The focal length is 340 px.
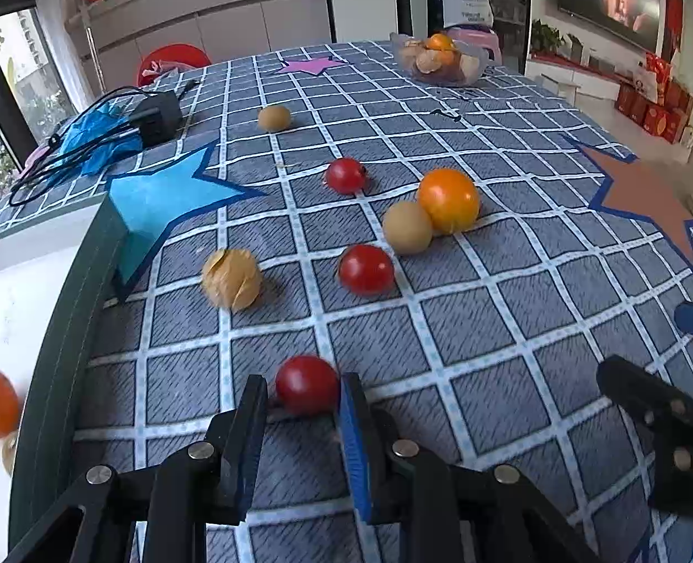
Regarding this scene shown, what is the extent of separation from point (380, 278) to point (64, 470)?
0.550 feet

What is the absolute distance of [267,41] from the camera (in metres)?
1.221

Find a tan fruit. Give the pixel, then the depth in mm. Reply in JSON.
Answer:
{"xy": [407, 226], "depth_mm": 160}

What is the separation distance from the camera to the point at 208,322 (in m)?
0.149

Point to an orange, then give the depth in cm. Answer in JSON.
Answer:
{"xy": [449, 200], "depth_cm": 16.4}

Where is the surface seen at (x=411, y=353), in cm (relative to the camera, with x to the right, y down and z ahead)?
(2.7, 2.9, 13.8)

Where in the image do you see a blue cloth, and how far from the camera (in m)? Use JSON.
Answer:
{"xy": [125, 146], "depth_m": 0.262}

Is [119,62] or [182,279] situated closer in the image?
[182,279]

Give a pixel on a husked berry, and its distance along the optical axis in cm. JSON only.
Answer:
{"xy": [232, 278], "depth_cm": 13.9}

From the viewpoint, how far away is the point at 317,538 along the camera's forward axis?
0.091 meters

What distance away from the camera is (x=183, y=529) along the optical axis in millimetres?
45

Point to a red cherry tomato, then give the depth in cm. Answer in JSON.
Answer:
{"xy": [307, 392], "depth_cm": 11.1}

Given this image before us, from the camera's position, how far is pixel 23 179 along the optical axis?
0.278 meters

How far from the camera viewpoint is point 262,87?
361 millimetres

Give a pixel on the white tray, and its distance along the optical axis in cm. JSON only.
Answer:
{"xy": [65, 309], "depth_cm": 12.0}

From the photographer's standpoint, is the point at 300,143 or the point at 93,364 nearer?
the point at 93,364

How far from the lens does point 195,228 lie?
0.628 feet

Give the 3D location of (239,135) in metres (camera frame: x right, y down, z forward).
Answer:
(-0.091, -0.132, 0.273)

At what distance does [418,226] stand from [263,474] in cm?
12.7

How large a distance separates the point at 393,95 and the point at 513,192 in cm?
18.7

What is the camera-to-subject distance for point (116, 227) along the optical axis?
0.179 metres

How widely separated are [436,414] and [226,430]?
78mm

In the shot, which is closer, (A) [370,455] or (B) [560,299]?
(A) [370,455]
